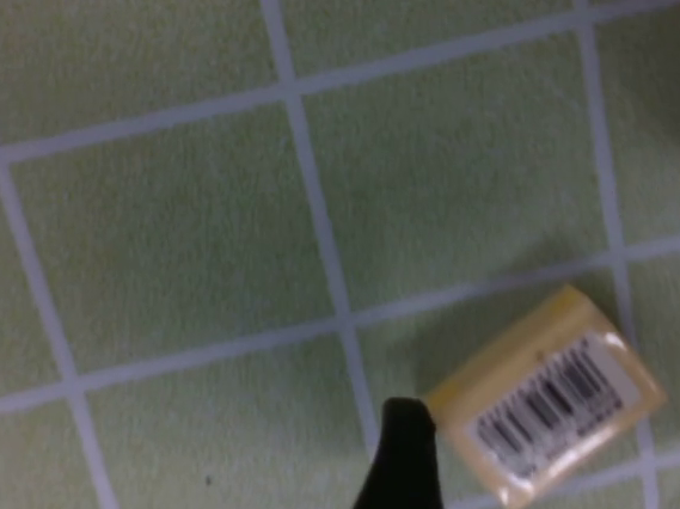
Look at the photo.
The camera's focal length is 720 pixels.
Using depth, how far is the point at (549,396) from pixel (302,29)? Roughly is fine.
70 millimeters.
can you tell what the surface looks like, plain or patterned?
patterned, with a grid of pale lines
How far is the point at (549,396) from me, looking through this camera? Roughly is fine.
119 millimeters.
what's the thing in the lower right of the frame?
It's a small tan block-shaped item with a barcode label on it.
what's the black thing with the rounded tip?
looks like a gripper fingertip
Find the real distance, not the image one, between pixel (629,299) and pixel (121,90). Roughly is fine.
91 millimeters.
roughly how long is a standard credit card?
A standard credit card is about 85.6 mm long.
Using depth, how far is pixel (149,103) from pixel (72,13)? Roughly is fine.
16 millimeters.
